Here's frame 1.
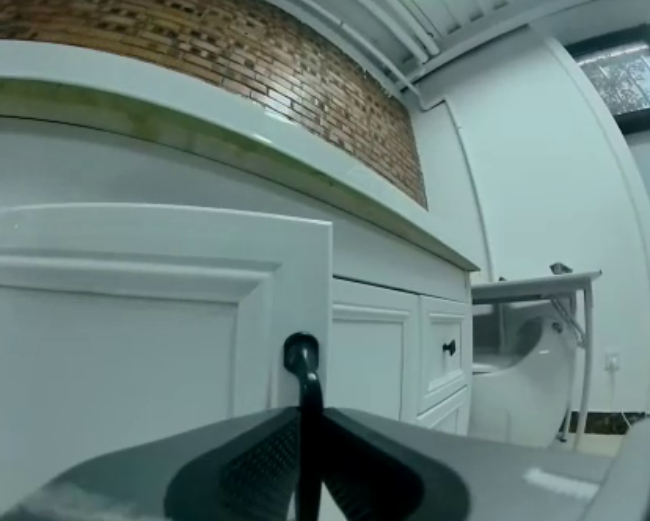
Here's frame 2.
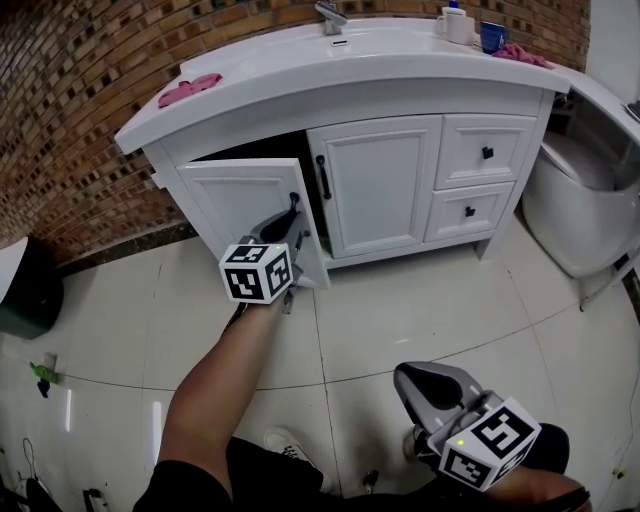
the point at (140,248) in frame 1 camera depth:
0.105 m
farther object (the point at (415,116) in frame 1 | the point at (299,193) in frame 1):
the point at (415,116) in frame 1
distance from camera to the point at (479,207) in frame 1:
1.395 m
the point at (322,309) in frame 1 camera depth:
0.122 m
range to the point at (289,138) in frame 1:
0.227 m
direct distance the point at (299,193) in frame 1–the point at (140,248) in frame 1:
0.196 m
